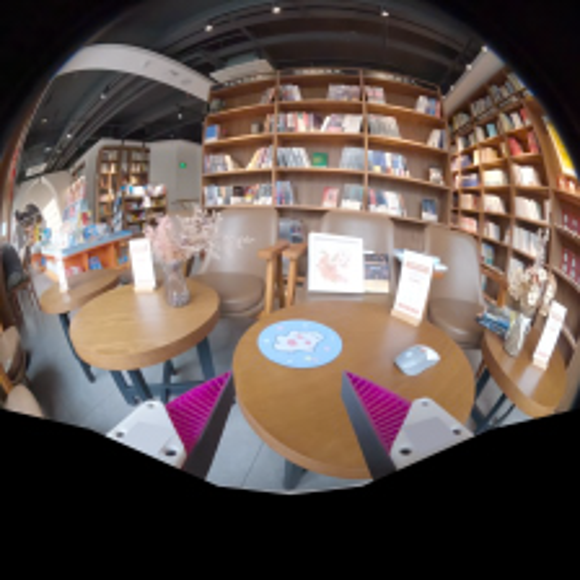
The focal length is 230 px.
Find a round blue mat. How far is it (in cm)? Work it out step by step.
Position in the image: (301, 343)
Edge pixels: (257, 343), (340, 343)
Size in the image = 340 - 257 = 83 px
Actual size ≈ 20.4 cm
Distance = focal length * actual size / size in the image = 230 * 20.4 / 83 = 56.5 cm
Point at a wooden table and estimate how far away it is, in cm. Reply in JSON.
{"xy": [247, 389], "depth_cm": 39.0}
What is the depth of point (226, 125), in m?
2.070
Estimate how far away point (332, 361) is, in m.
0.480
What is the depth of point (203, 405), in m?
0.103
